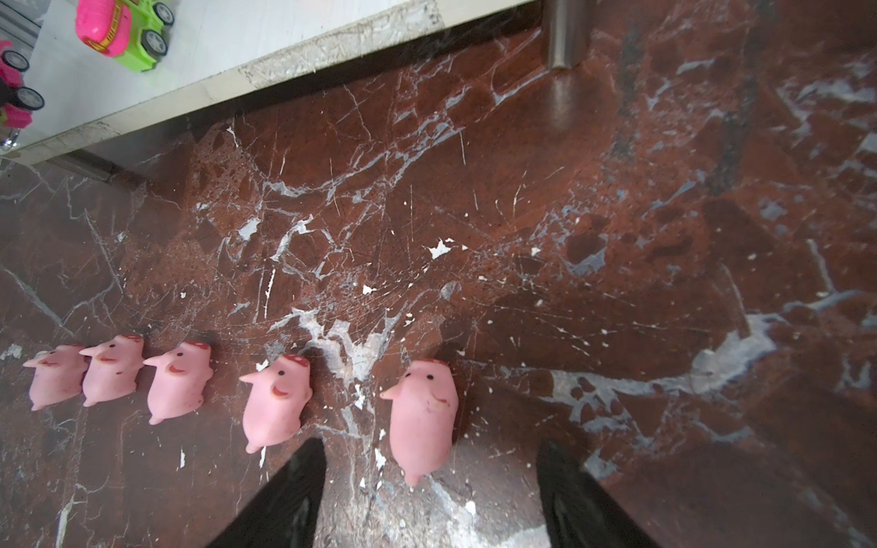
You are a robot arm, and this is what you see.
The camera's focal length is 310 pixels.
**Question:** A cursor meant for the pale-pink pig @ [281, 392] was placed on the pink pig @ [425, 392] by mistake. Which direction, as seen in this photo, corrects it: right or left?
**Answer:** Left.

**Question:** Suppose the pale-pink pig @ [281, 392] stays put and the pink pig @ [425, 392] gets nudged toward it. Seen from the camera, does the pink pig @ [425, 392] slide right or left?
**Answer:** Left.

